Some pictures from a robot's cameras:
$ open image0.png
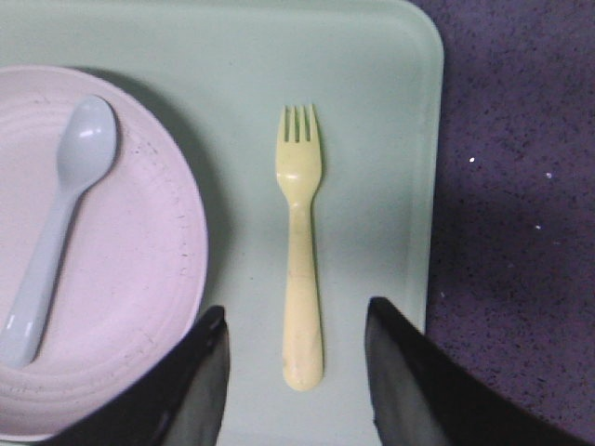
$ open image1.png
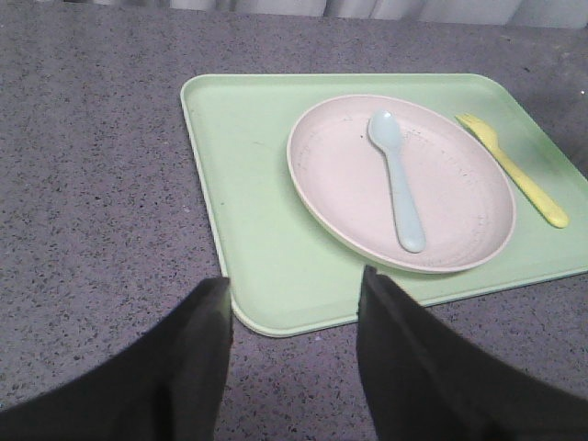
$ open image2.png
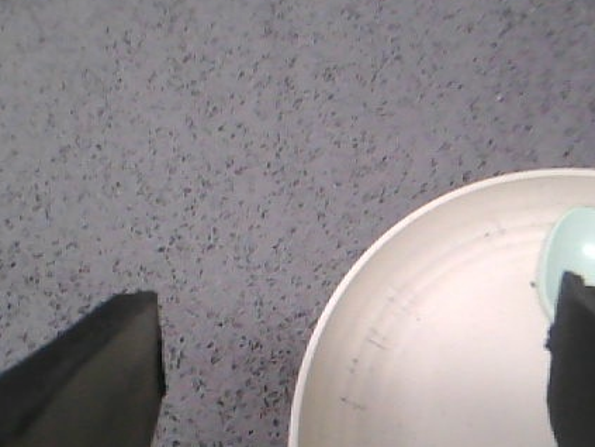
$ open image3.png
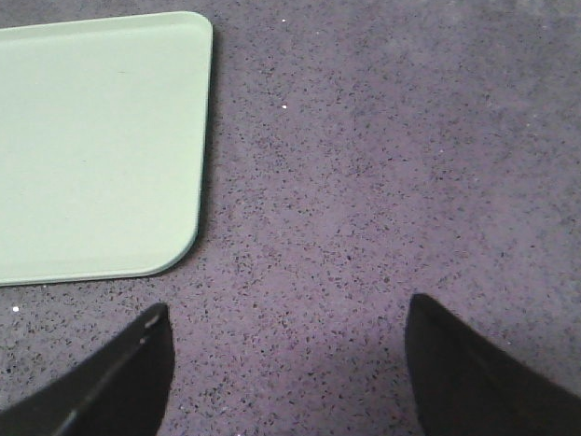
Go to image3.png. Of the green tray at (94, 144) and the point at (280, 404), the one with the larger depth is the green tray at (94, 144).
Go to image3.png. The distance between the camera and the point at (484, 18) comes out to 41.1 cm.
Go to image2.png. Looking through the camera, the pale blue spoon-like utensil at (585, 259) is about 25.5 cm away.
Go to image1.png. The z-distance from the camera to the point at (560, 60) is 66.0 cm.
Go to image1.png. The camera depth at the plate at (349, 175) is 40.1 cm.
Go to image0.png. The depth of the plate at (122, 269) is 26.1 cm.
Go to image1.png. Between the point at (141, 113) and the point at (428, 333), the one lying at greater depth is the point at (141, 113).
